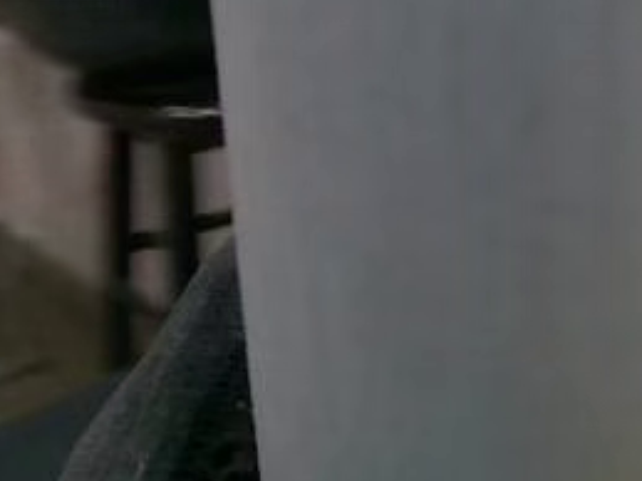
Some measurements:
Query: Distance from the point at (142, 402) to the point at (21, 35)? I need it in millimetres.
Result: About 792 mm
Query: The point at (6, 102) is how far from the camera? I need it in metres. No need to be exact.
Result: About 1.02 m
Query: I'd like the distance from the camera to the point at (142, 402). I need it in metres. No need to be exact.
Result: About 0.07 m
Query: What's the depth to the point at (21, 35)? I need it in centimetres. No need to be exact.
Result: About 81 cm
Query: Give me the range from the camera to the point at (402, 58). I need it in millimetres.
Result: About 51 mm
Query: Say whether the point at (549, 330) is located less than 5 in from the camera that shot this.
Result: Yep
